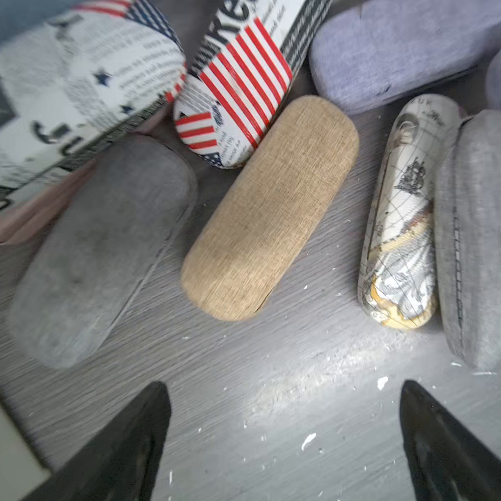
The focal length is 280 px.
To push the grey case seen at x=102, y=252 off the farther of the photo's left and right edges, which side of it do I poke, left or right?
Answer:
Left
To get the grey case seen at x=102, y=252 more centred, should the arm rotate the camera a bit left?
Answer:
Yes
